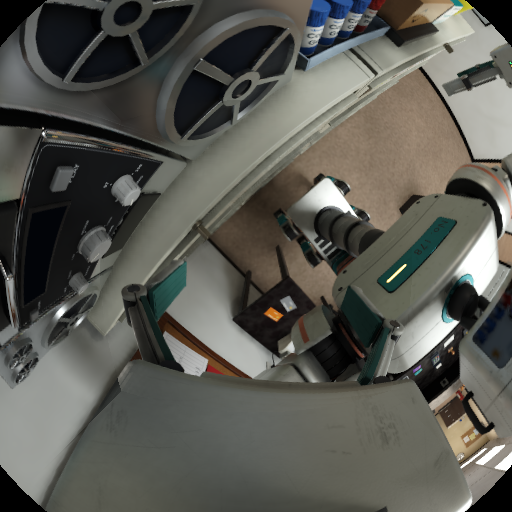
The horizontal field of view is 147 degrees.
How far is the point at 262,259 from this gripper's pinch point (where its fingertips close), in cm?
150.8

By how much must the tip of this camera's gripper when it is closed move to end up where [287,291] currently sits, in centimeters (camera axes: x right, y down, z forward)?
(14.9, 15.2, 81.5)

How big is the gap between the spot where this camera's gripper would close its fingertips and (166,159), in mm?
187

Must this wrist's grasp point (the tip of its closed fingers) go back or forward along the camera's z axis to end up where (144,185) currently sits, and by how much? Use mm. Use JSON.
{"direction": "forward", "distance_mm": 37}

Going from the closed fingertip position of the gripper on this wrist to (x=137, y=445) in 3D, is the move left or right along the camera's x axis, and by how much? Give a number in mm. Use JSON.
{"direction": "left", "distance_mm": 34}

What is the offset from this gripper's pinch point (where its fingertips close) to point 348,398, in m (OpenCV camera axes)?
(0.016, 0.013, -0.129)

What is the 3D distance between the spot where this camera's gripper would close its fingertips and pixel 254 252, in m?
1.491

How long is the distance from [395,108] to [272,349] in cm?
228.8

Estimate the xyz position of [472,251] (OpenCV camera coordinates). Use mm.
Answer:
(365, -8, 192)

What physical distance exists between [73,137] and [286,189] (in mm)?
1530

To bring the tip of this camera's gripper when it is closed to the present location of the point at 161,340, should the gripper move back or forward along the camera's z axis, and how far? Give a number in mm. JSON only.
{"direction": "back", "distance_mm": 95}

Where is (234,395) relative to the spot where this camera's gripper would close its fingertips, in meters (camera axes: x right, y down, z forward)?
(-0.016, 0.008, -0.129)

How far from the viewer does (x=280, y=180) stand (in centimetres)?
146.9

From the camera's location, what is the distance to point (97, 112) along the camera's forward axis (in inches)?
2.71

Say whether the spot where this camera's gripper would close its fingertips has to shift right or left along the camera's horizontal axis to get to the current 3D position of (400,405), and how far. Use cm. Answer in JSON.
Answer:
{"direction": "right", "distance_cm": 3.3}

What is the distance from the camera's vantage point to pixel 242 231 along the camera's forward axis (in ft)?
5.276

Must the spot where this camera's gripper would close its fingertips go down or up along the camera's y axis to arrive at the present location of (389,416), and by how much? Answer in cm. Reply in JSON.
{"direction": "down", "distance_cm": 1.8}

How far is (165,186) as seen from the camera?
0.267m

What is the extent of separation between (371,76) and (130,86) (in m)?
0.376

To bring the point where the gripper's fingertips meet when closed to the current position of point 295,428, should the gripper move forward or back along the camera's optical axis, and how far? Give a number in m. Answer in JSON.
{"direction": "back", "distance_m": 0.137}
